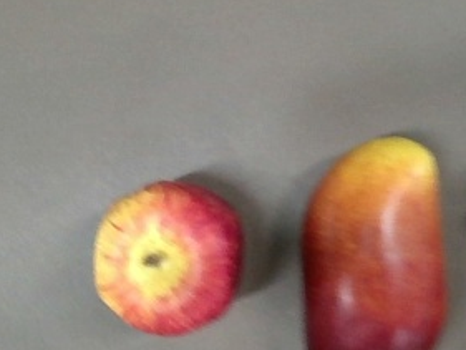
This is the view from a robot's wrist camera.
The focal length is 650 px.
### gripper aperture needed for the apple at (x=168, y=254)?
6.5 centimeters

### Tell me the distance from the viewpoint to the apple at (x=168, y=254).
27.9 centimeters

